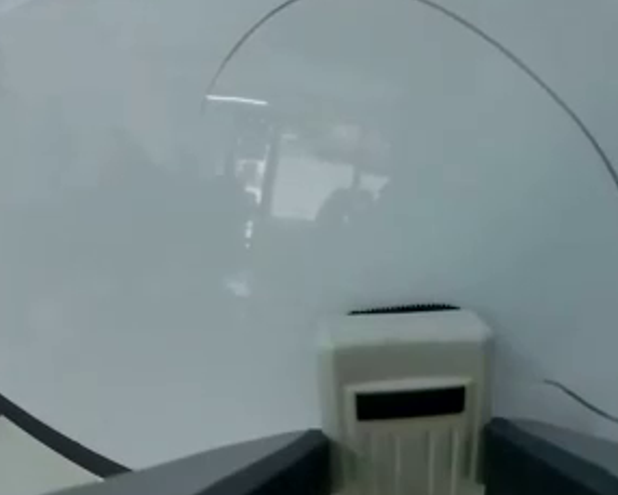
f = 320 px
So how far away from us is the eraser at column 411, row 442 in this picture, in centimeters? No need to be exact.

8 cm.

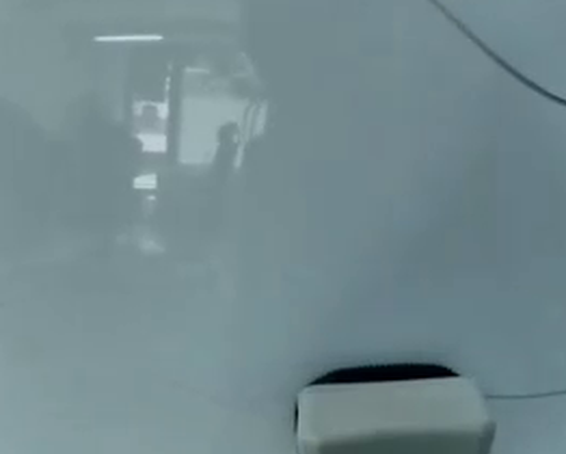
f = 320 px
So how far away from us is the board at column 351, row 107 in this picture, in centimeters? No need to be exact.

9 cm.

